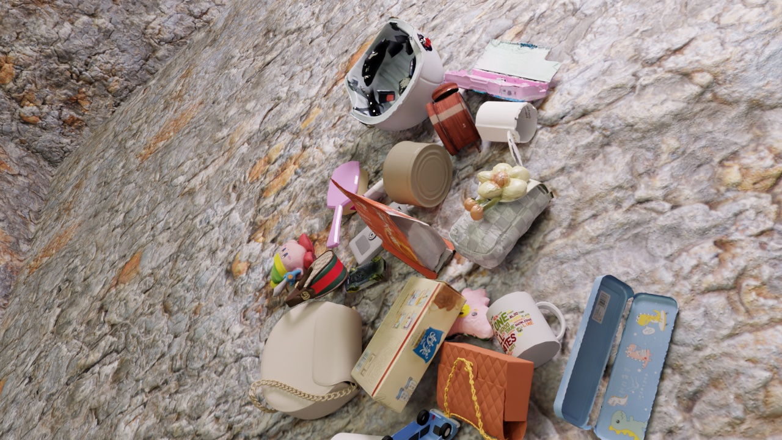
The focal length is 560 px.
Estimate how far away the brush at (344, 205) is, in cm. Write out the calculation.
Edge pixels: (365, 170), (326, 245)
Physical span across the line of sight ≈ 19.2 cm
Span in the image = sqrt((365 - 326)^2 + (245 - 170)^2) = 85 px
Distance from the camera = focal length * physical span / span in the image = 560 * 19.2 / 85 = 126.5 cm
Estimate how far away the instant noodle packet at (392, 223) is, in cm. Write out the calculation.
Edge pixels: (330, 182), (446, 261)
Physical span across the line of sight ≈ 25.2 cm
Span in the image = sqrt((446 - 330)^2 + (261 - 182)^2) = 140 px
Distance from the camera = focal length * physical span / span in the image = 560 * 25.2 / 140 = 100.8 cm
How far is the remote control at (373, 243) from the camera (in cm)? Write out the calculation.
Edge pixels: (353, 256), (407, 207)
Physical span across the line of sight ≈ 15.2 cm
Span in the image = sqrt((407 - 353)^2 + (256 - 207)^2) = 73 px
Distance from the camera = focal length * physical span / span in the image = 560 * 15.2 / 73 = 116.6 cm
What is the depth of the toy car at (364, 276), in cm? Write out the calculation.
Edge pixels: (344, 286), (385, 264)
Physical span across the line of sight ≈ 9.4 cm
Span in the image = sqrt((385 - 344)^2 + (286 - 264)^2) = 47 px
Distance from the camera = focal length * physical span / span in the image = 560 * 9.4 / 47 = 112.0 cm
